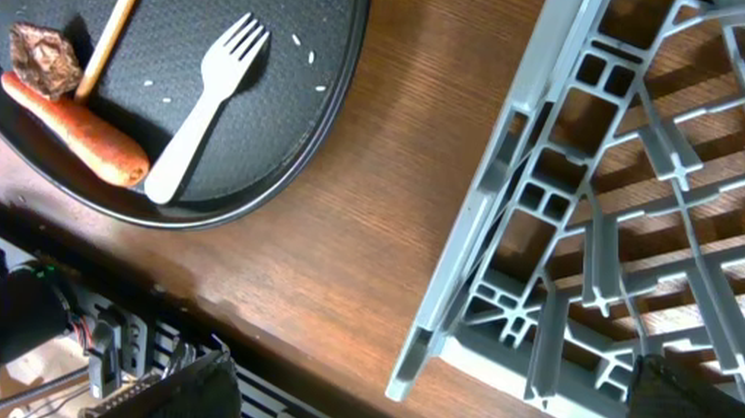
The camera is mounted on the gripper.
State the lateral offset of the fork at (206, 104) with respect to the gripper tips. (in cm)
Left: 14.9 centimetres.
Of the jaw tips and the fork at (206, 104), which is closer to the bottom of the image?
The jaw tips.
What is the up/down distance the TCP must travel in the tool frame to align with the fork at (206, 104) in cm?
Up: 0.5 centimetres.
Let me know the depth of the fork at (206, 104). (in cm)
Approximately 30.4 centimetres.
